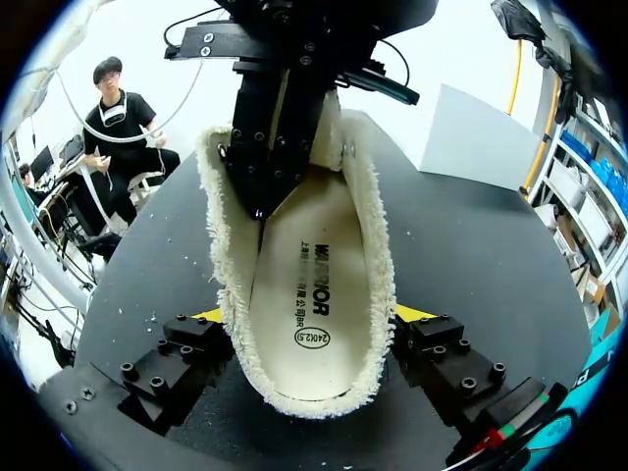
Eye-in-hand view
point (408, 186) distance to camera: 0.234 meters.
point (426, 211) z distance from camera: 0.202 meters.
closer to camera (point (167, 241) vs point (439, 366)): Point (439, 366).
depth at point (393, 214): 0.196 meters.
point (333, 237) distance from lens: 0.128 meters.
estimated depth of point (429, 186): 0.238 meters.
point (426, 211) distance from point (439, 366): 0.184 meters.
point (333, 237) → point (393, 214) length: 0.098 meters.
